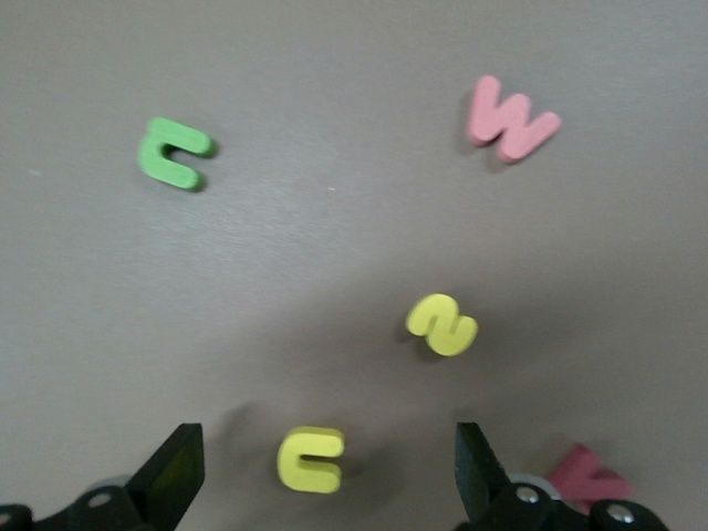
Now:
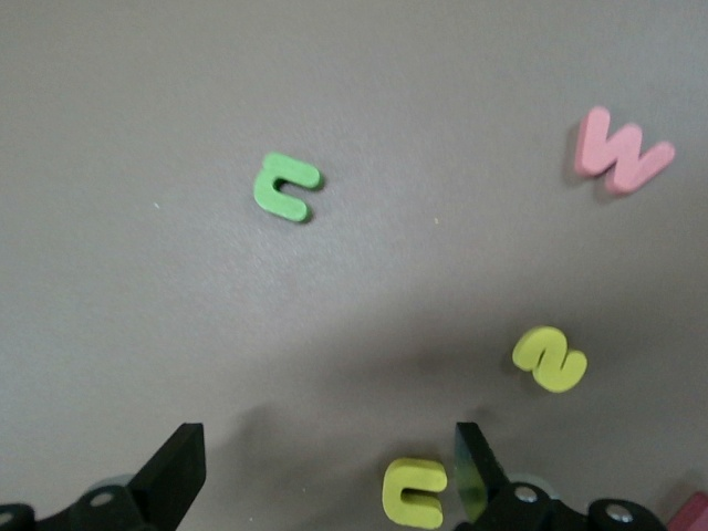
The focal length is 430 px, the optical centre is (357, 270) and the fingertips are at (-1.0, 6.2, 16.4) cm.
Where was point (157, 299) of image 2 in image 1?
[42, 273]
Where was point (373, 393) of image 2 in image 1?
[272, 363]
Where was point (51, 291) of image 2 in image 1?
out of view
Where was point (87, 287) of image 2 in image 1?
out of view
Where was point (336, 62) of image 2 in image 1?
[228, 23]
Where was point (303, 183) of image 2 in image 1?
[192, 149]
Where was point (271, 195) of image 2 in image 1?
[158, 162]
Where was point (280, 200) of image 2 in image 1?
[167, 168]
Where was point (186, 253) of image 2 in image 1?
[71, 224]
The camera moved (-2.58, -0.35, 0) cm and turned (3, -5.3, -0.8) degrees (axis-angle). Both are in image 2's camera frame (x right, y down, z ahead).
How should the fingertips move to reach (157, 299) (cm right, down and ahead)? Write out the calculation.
In image 1: (42, 273)
Lens distortion: small
Corrected for the turn = (42, 273) rotated by (-3, 5.3, 0.8) degrees = (99, 291)
Parallax in x = 99 - 157 = -58 px
Pixels from centre = 99 - 357 = -258 px
Depth = (focal length * move right - pixels from centre * move ahead) / parallax = (430 * (-2.58) - (-258) * 0) / (-58) = (-1109.4 - 0) / (-58) = -1109.4 / (-58) = 19.1 cm
Right of the camera = (x - centre x) * depth / focal length = (157 - 357) * 19.1 / 430 = -8.9 cm
Down from the camera = (y - centre y) * depth / focal length = (299 - 270) * 19.1 / 430 = 1.3 cm
Offset = (right, down, depth) - fingertips = (-8.9, 1.3, 19.1) - (-1.0, 6.2, 16.4) = (-7.9, -4.9, 2.7) cm
Between the fingers? no
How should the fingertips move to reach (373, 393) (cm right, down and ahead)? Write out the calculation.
In image 1: (272, 363)
Lens distortion: small
Corrected for the turn = (272, 363) rotated by (-3, 5.3, 0.8) degrees = (310, 384)
Parallax in x = 310 - 373 = -63 px
Pixels from centre = 310 - 357 = -47 px
Depth = (focal length * move right - pixels from centre * move ahead) / parallax = (430 * (-2.58) - (-47) * 0) / (-63) = (-1109.4 - 0) / (-63) = -1109.4 / (-63) = 17.6 cm
Right of the camera = (x - centre x) * depth / focal length = (373 - 357) * 17.6 / 430 = 0.7 cm
Down from the camera = (y - centre y) * depth / focal length = (393 - 270) * 17.6 / 430 = 5.0 cm
Offset = (right, down, depth) - fingertips = (0.7, 5.0, 17.6) - (-1.0, 6.2, 16.4) = (1.7, -1.2, 1.2) cm
Between the fingers? maybe
